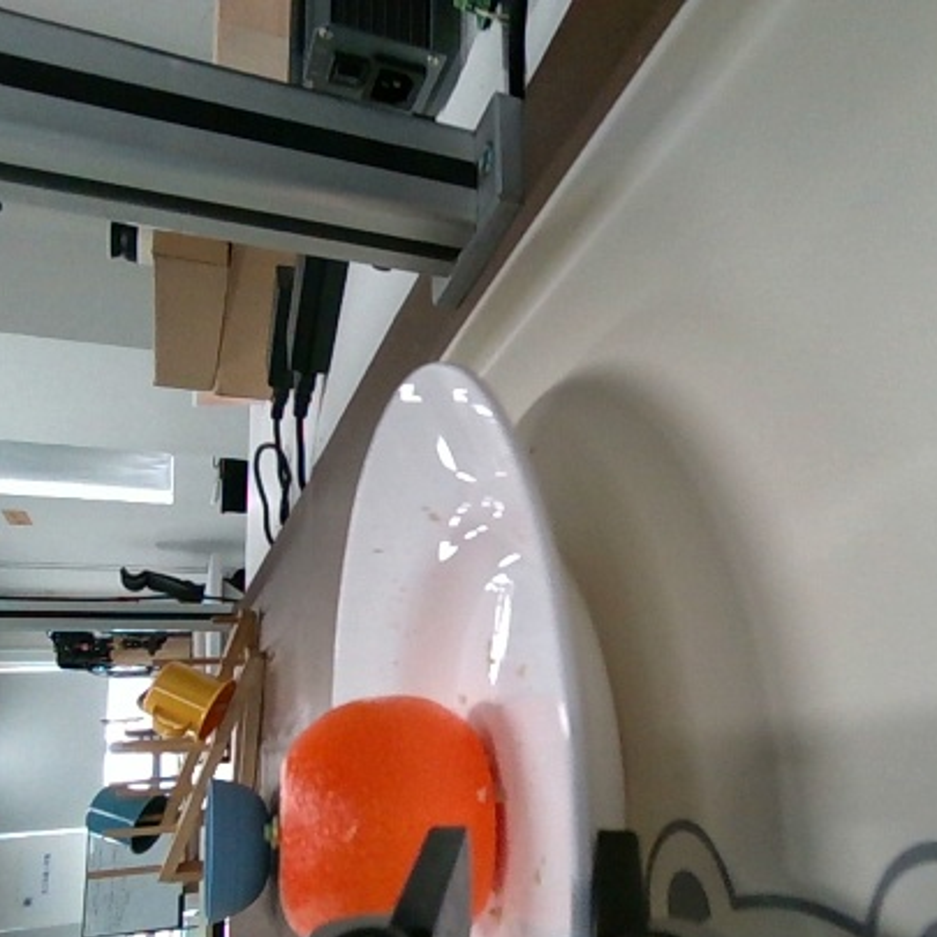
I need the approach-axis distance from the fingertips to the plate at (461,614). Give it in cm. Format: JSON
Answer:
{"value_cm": 11.4}
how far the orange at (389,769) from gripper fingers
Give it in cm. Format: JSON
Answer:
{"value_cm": 7.2}
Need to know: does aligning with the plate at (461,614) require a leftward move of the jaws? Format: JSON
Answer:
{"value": true}
